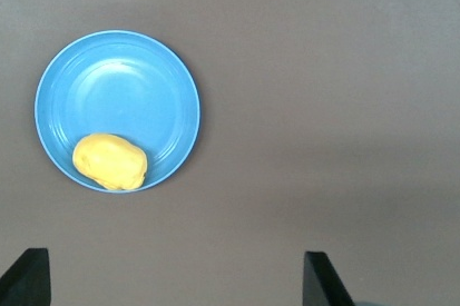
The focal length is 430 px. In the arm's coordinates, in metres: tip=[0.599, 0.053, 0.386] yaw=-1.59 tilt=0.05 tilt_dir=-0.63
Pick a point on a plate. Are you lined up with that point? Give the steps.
Plate: pixel (118, 84)
Spot straight below the gripper: (188, 129)
Offset right in the picture ~ -0.086 m
Offset up in the picture ~ 0.056 m
Picture right, in the arm's axes = (cos(yaw), sin(yaw)) = (cos(-1.59), sin(-1.59)) = (-0.019, -1.000)
Picture up, in the arm's axes = (-sin(yaw), cos(yaw)) = (1.000, -0.019)
Move = offset right * picture right + offset up * picture up = -0.086 * (-0.019, -1.000) + 0.056 * (1.000, -0.019) = (0.058, 0.085) m
New position = tip + move = (0.599, 0.053) + (0.058, 0.085) = (0.657, 0.138) m
Length of the move = sqrt(0.058**2 + 0.085**2) = 0.103 m
Lined up (within 0.02 m)? 0.103 >= 0.02, so no
